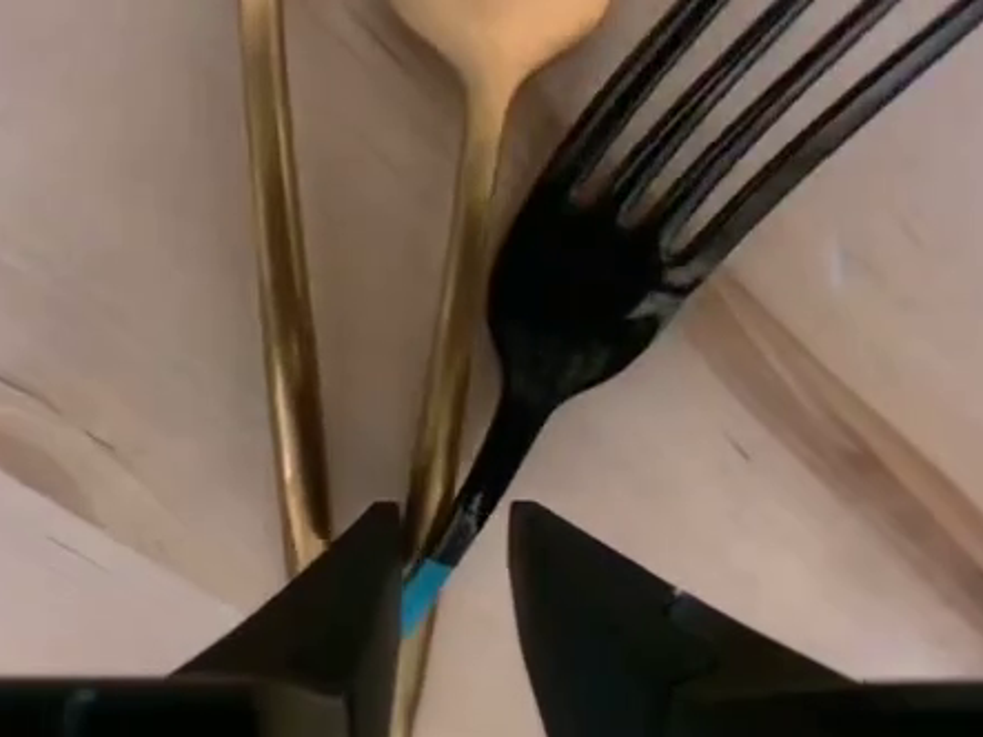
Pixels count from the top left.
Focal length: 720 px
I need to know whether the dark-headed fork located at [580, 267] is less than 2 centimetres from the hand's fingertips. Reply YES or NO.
NO
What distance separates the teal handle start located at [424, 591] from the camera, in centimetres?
11.9 centimetres
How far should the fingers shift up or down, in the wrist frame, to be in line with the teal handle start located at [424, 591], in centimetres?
1.5 centimetres down
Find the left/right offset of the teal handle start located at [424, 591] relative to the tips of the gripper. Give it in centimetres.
0.6 centimetres to the left
